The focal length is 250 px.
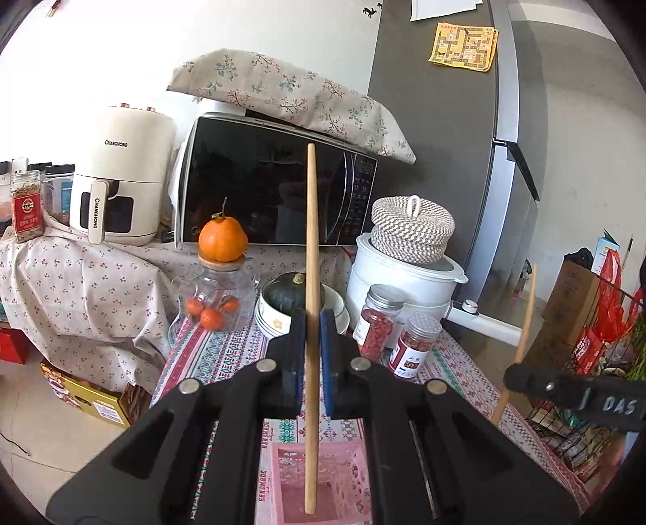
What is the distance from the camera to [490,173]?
1.615ft

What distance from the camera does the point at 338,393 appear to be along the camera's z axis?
0.067m

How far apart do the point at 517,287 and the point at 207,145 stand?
2.732 metres

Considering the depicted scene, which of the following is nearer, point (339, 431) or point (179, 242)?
point (339, 431)

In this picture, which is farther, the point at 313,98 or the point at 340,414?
the point at 313,98

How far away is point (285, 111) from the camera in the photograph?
1.366ft

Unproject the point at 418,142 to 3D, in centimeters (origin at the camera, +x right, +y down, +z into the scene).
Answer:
(33.2, -34.8, 67.1)

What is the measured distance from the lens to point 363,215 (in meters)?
0.635

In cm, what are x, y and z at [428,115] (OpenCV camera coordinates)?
(36.2, -43.2, 62.5)

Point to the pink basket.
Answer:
(351, 473)

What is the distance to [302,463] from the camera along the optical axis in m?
0.147

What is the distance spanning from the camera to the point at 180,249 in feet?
1.543

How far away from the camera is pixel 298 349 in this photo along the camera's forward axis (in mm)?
85

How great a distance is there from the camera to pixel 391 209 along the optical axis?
428 mm

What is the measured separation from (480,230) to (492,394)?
0.398 metres

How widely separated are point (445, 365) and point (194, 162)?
2.034ft

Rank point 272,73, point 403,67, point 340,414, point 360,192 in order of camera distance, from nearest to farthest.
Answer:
point 340,414 → point 272,73 → point 360,192 → point 403,67

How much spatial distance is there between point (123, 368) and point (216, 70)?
627 mm
